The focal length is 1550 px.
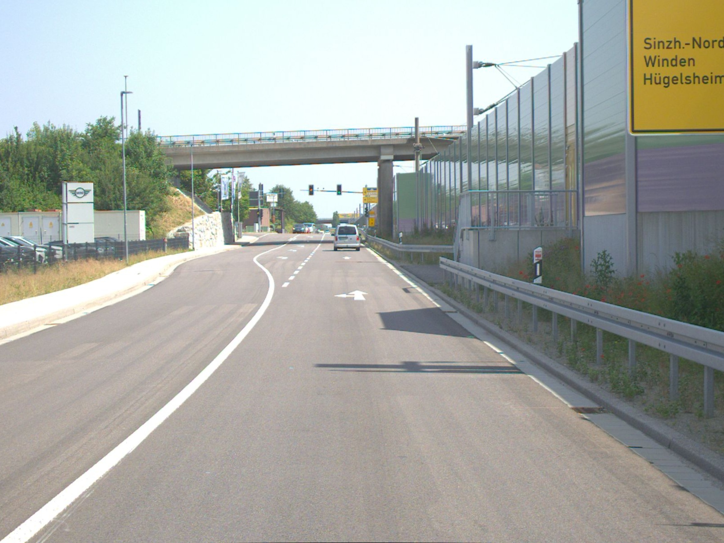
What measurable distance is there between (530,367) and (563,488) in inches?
339

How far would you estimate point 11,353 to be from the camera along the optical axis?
21905 millimetres

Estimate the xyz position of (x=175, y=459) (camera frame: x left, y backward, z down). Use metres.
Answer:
(1.33, -11.11, 1.34)

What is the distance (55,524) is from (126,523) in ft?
1.28

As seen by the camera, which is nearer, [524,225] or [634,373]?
[634,373]

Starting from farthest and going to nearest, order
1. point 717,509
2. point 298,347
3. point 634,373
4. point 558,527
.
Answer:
point 298,347, point 634,373, point 717,509, point 558,527

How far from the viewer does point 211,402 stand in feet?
48.8

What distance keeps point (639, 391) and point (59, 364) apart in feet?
27.3

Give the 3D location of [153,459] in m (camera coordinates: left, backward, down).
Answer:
(1.50, -11.15, 1.35)

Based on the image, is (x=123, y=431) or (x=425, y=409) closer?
(x=123, y=431)

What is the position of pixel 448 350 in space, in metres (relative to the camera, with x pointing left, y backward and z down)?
(-1.20, -21.49, 1.08)

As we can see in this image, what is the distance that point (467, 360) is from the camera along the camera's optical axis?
64.3 ft

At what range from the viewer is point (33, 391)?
16.4 metres

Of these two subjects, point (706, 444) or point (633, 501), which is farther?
point (706, 444)

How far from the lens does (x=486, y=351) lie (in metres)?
21.2

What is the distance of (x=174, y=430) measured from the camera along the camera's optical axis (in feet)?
42.0

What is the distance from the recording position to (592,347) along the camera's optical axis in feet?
65.8

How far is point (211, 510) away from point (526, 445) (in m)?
3.71

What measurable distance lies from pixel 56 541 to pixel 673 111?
11060 mm

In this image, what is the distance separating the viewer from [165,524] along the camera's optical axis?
8610 millimetres

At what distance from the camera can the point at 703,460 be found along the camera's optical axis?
11.0 m

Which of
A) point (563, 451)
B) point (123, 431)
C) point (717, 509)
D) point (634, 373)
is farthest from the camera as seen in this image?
point (634, 373)

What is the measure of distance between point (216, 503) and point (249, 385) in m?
7.18
